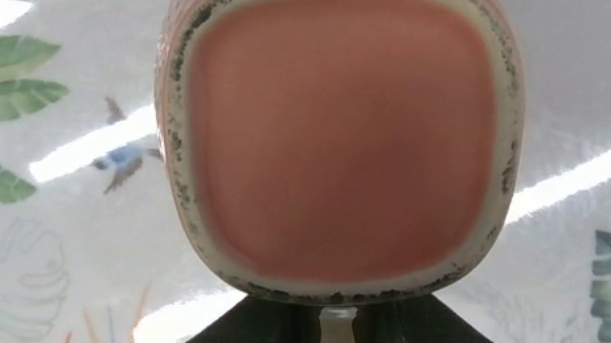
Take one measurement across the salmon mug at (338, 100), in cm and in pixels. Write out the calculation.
Actual span ≈ 5.1 cm
Endpoints: (156, 100), (523, 100)
Span in the image = 523 - 156 = 367 px
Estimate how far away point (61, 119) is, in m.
0.20
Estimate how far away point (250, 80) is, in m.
0.07
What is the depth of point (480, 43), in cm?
7.7
